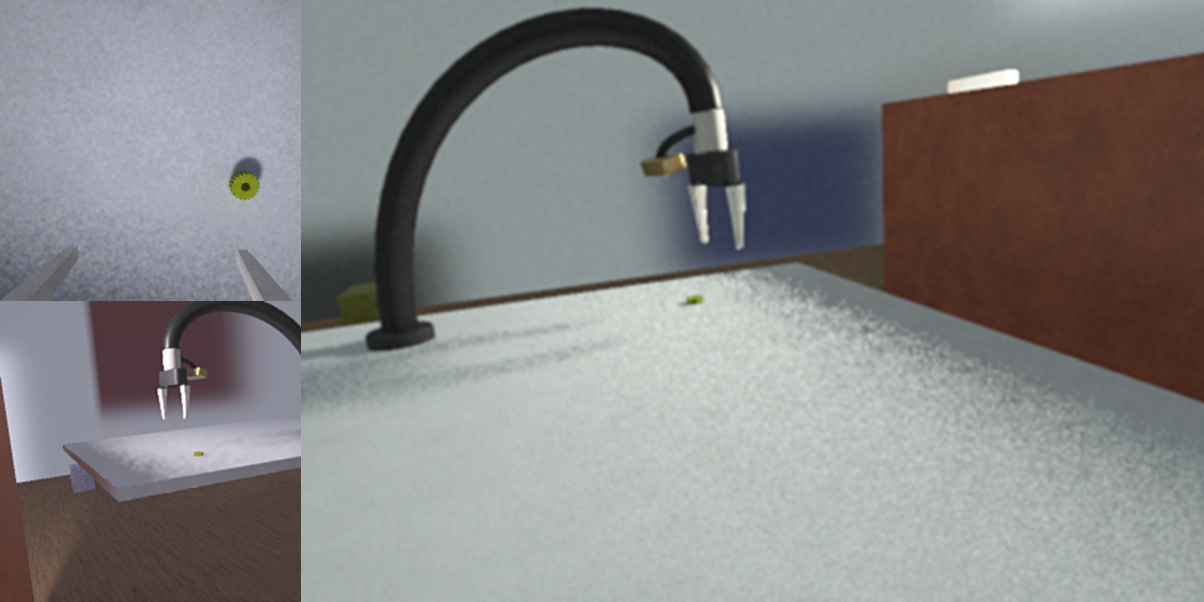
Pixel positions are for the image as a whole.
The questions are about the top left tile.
To center the gear on the tool axis, the gripper moves 8.3cm right and 1.0cm up.
Ignoring sideways offset, the gear is ahead of the fingertips along the gripper's pointing direction by 9.6cm.
